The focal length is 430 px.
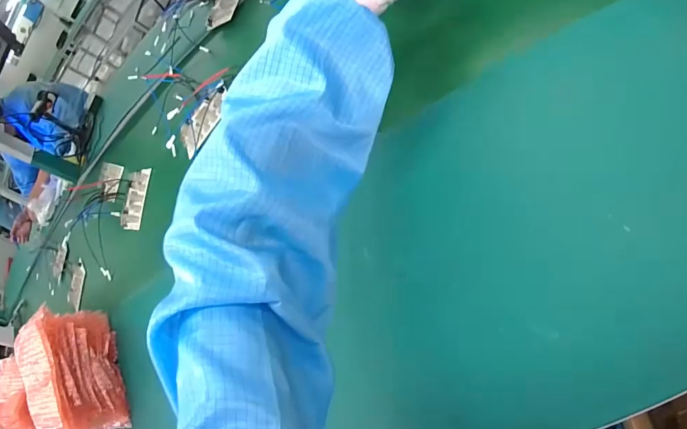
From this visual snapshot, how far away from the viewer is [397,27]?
1.655ft

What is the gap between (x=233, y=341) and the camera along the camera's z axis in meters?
0.23

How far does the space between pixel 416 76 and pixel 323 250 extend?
0.24 meters

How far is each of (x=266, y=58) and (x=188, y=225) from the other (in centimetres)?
13.8

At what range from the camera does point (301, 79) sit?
0.31 metres

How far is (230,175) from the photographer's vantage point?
275mm

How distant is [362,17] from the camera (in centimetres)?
30.8

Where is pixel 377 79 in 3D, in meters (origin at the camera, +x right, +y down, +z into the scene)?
(0.025, -0.109, 0.334)

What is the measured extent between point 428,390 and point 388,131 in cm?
27.0

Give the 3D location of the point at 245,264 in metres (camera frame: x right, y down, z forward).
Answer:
(-0.060, 0.031, 0.254)

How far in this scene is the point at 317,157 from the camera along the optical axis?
33.1 centimetres

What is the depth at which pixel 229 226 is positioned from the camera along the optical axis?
272mm

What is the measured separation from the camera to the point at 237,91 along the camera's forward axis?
1.041ft

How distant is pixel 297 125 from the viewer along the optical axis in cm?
30.7

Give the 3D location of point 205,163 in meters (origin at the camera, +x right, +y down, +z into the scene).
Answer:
(-0.097, -0.032, 0.282)
